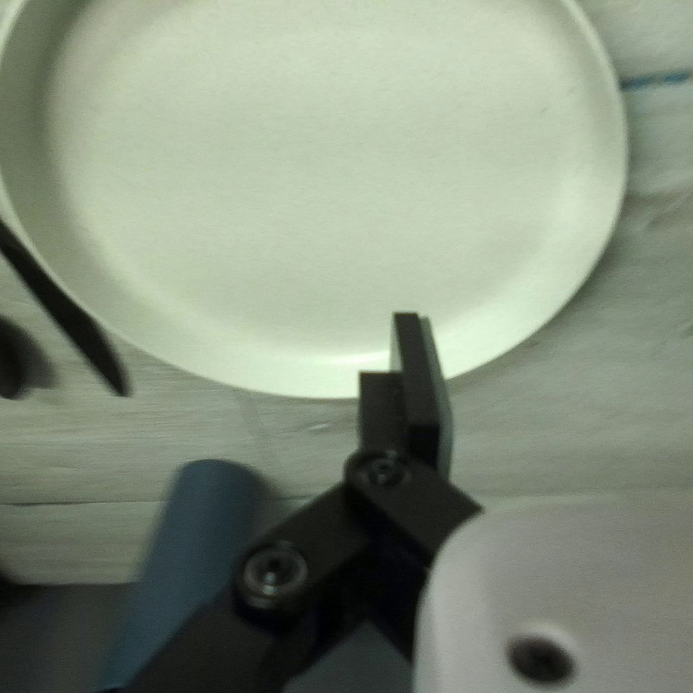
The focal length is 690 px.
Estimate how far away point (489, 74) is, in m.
0.26
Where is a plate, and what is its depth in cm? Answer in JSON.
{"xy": [291, 167], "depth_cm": 29.5}
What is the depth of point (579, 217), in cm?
29.6
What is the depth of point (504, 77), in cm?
25.8
